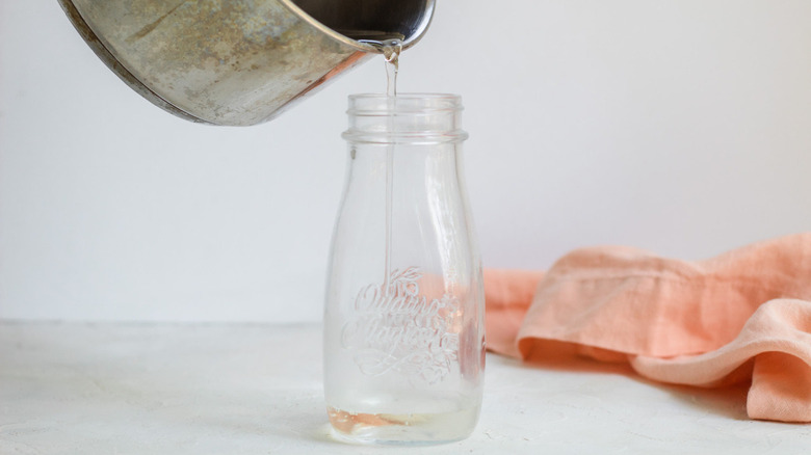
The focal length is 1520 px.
Query: how wide would u say the embossed script text on bottle at 402,329 is
[inches]
Result: Close to 1.8 inches.
Query: Of the clear glass bottle at 404,280 and the bottle mouth at 404,118, name the bigger one.
Result: The clear glass bottle, at its longest.
Query: How wide does the hand have to open to take the clear glass bottle at 404,280? [inches]
Result: It measures about 2.4 inches.
Query: How long is the bottle base physically? [inches]
Result: 2.3 inches.
